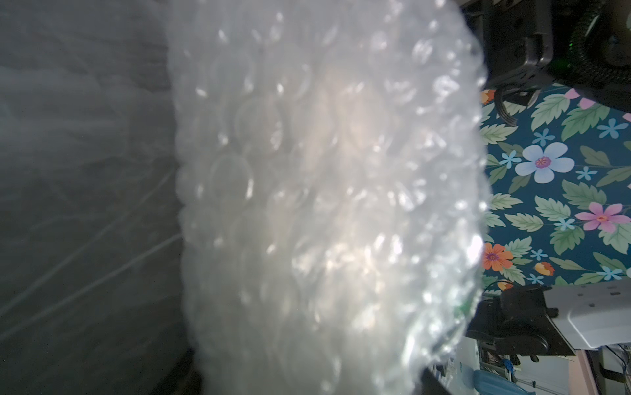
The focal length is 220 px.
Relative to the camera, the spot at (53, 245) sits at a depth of 58 millimeters.
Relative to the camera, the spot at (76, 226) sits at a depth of 61 millimeters.
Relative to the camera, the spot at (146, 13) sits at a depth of 76 millimeters.
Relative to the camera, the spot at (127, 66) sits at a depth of 72 millimeters.
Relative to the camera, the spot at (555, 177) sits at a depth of 488 millimeters.
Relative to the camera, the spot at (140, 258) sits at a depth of 73 millimeters.
